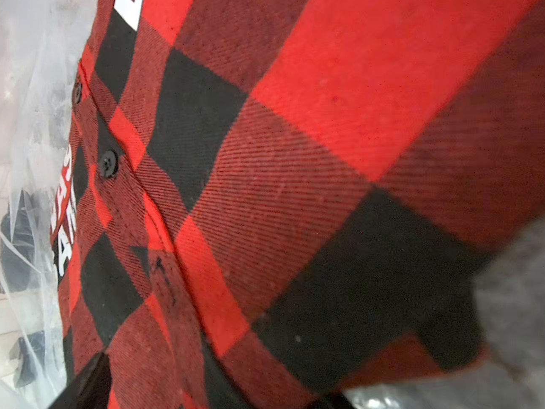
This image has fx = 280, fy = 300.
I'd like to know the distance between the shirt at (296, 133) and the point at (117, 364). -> 4.5 in
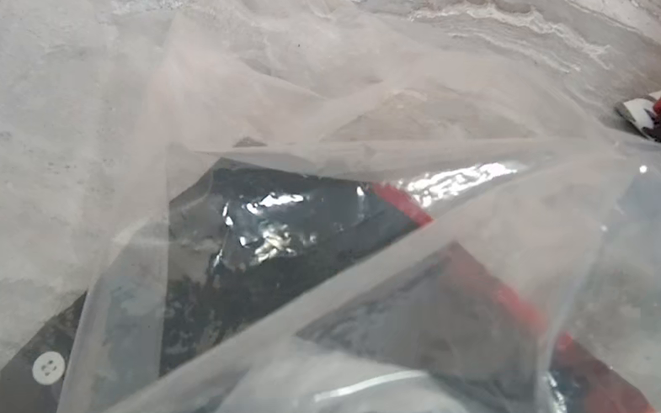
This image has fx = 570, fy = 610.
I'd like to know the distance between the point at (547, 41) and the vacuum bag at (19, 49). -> 12.9 in
